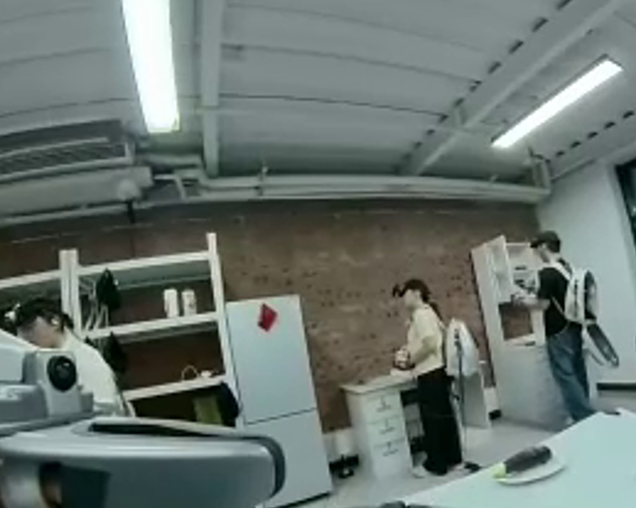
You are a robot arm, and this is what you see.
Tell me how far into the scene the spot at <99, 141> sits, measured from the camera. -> 93.0 inches
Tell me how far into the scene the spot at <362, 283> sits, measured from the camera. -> 139.0 inches
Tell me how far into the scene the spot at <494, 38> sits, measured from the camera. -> 84.9 inches
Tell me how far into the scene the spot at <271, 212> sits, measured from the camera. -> 138.8 inches
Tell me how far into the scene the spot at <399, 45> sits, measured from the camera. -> 89.1 inches
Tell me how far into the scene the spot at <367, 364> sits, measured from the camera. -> 130.7 inches
